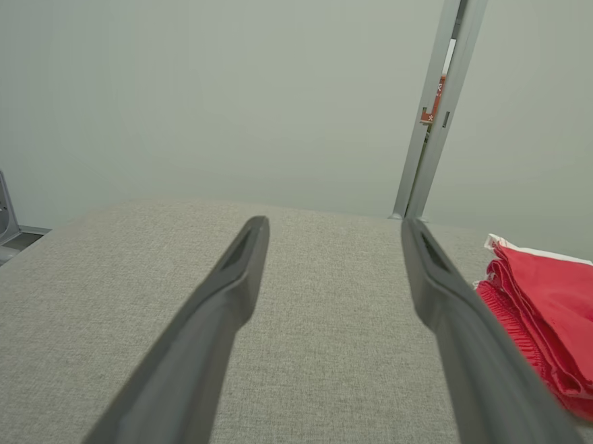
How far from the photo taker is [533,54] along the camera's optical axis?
609 mm

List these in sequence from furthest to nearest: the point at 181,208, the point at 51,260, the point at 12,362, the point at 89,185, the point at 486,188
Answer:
1. the point at 89,185
2. the point at 486,188
3. the point at 181,208
4. the point at 51,260
5. the point at 12,362

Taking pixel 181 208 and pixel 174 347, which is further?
pixel 181 208

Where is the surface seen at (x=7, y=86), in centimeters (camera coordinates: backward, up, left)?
(-74.4, 30.1, 64.1)

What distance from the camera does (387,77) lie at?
662 millimetres

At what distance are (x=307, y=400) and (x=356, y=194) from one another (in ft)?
1.997

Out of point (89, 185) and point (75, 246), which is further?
point (89, 185)

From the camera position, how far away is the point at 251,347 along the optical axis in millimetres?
262

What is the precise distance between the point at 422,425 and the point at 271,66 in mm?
663

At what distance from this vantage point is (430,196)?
0.777m

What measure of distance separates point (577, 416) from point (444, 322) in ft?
0.809

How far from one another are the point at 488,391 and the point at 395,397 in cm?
20.4

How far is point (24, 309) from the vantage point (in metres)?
0.290

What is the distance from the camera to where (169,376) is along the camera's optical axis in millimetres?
62

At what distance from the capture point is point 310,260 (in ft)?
1.197

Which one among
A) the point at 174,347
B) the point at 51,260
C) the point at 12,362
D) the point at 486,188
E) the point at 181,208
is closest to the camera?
the point at 174,347

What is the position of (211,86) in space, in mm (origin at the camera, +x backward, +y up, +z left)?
(-705, 290, 179)

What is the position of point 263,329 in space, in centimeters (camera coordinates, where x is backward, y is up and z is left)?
(-27.7, -8.9, 2.7)

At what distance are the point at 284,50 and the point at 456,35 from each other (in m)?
0.352

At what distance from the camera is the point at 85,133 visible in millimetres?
780

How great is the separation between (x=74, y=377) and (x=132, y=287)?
0.092 meters

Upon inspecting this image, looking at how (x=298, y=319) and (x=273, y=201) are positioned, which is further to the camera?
(x=273, y=201)

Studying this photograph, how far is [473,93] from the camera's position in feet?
2.159
